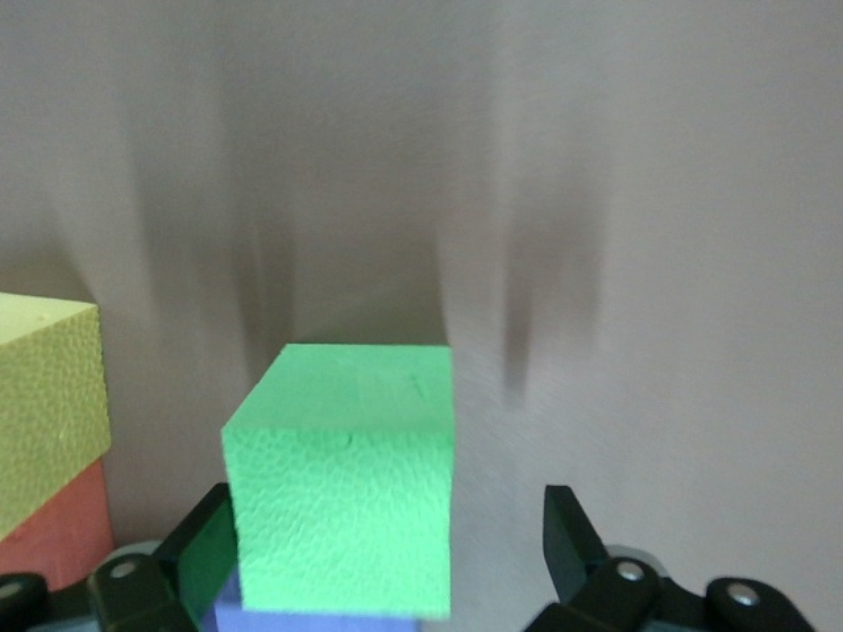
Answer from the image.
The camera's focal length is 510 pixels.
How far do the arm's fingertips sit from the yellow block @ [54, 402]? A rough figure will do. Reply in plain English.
From the end effector fingertips to the yellow block @ [54, 402] it is 0.12 m.
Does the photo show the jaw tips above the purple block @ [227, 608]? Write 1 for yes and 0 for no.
1.
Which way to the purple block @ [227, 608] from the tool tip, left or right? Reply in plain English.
For alignment with the purple block @ [227, 608], the direction of travel is left.
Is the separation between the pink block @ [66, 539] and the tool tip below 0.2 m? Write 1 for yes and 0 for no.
1
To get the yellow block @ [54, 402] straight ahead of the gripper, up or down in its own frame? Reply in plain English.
For pointing at the yellow block @ [54, 402], the required vertical shift in the tool frame is up.
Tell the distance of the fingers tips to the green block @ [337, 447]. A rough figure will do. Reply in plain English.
Measured from the fingertips, the green block @ [337, 447] is 0.05 m away.
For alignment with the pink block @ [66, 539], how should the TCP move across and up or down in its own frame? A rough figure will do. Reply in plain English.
To line the gripper up with the pink block @ [66, 539] in its own frame, it should move 0.12 m left and 0.02 m down.
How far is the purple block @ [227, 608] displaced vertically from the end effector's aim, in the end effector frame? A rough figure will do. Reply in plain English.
The up/down move of the end effector in its own frame that lines it up with the purple block @ [227, 608] is 0.06 m down.
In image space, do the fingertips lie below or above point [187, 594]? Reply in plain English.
The fingertips appear above point [187, 594] in the frame.
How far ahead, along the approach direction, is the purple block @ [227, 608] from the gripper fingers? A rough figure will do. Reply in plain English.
The approach-axis offset between the TCP and the purple block @ [227, 608] is 0.04 m.
